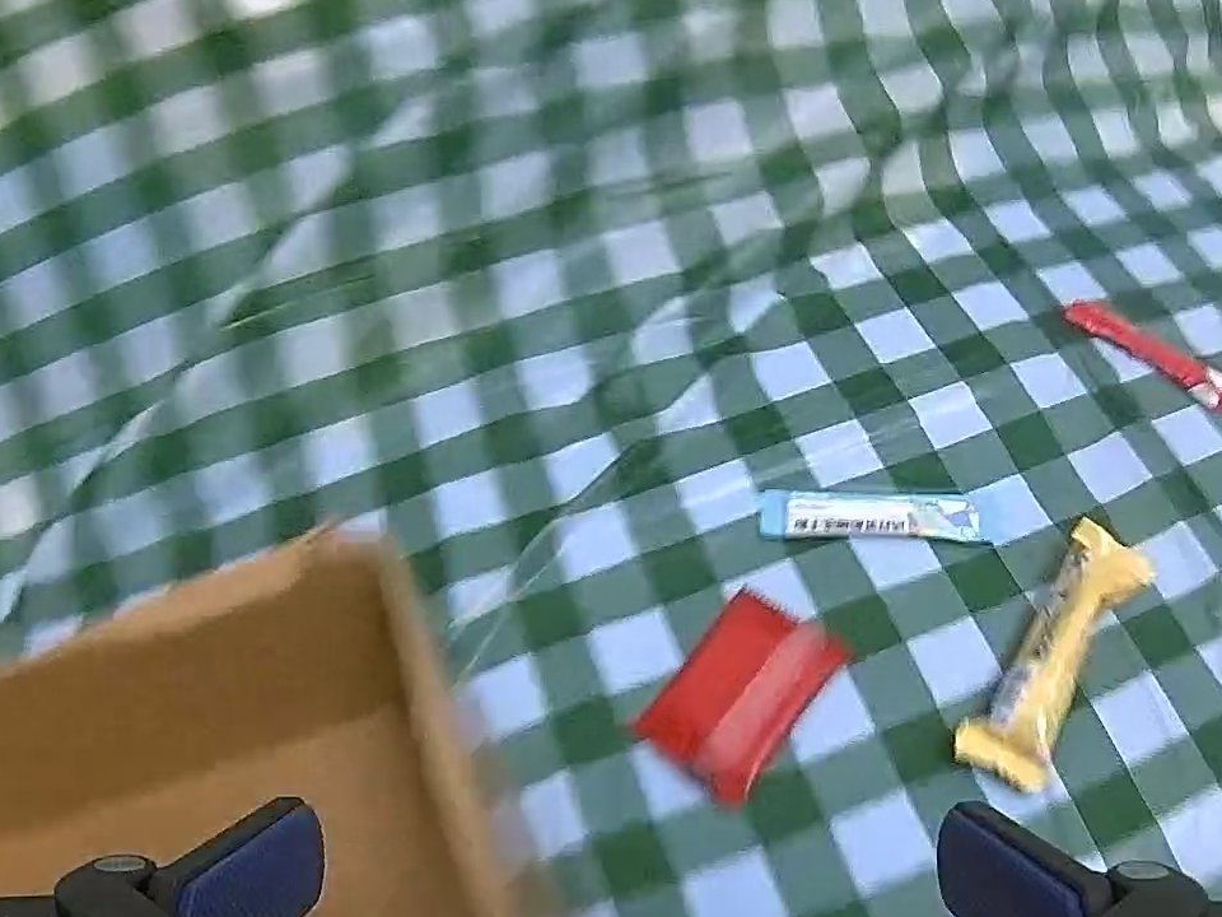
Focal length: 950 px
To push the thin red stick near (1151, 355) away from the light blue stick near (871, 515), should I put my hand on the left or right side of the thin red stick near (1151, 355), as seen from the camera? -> Left.
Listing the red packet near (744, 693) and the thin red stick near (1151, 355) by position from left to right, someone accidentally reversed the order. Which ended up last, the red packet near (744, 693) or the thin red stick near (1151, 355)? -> The red packet.
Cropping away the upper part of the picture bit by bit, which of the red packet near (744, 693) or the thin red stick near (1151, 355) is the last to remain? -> The red packet.
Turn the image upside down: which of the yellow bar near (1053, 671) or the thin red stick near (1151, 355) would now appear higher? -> The yellow bar.
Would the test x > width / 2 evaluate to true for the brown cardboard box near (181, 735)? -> No.
